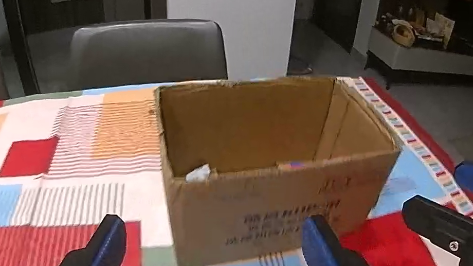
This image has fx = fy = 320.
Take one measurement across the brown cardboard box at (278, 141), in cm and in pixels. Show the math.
Actual span ≈ 19.8 cm
Edge pixels: (270, 80), (293, 248)
Span in the image = √((293 - 270)² + (248 - 80)²) = 170 px
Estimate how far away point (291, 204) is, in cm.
28.2
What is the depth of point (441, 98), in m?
2.155
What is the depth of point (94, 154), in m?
0.481
